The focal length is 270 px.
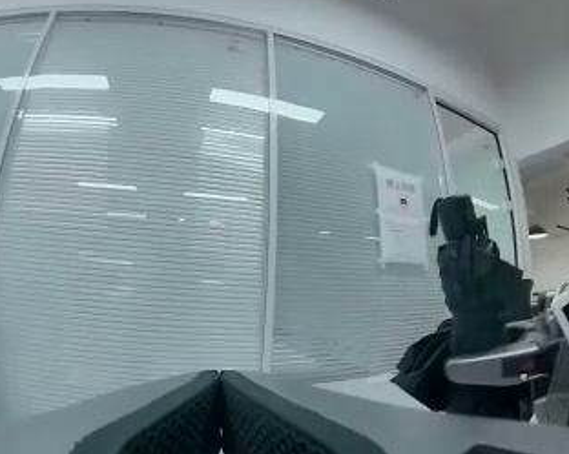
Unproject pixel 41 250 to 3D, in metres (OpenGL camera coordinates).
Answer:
(-0.816, -0.076, -0.704)

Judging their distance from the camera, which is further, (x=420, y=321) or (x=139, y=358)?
(x=420, y=321)

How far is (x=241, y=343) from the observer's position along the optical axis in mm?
934

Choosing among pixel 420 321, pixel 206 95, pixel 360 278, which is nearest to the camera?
pixel 206 95

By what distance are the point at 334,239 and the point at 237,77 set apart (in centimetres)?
81.6

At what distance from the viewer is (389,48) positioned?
1.589 meters

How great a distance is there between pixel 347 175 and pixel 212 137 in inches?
24.10

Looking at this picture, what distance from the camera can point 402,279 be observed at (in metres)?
1.280

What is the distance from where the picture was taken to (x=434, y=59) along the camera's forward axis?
5.857ft

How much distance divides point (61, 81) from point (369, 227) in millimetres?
1459

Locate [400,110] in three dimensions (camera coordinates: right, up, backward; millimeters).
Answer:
(665, 649, -1497)

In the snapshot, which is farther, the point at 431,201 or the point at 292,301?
the point at 431,201

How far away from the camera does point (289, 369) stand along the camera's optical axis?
99.0cm

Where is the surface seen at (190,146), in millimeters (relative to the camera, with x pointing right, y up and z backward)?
(-348, 311, -984)

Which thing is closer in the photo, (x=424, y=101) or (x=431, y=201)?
(x=431, y=201)

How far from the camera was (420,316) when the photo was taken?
1298 mm

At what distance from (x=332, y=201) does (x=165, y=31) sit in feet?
3.541

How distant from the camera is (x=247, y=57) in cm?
116.8

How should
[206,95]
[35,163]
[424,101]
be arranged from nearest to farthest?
[35,163] → [206,95] → [424,101]

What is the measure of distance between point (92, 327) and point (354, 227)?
43.40 inches

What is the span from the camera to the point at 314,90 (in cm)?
127.5

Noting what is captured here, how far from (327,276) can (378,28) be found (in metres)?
1.615

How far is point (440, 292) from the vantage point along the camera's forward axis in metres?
1.383
